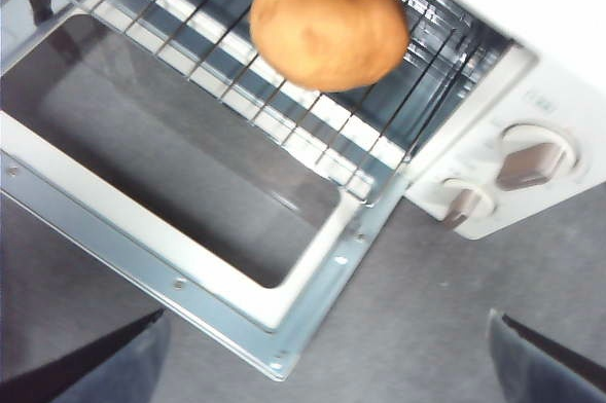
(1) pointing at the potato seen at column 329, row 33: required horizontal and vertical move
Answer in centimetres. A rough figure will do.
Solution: Adjust 0 cm left and 8 cm up.
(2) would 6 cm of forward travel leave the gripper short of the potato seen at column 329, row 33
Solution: Yes.
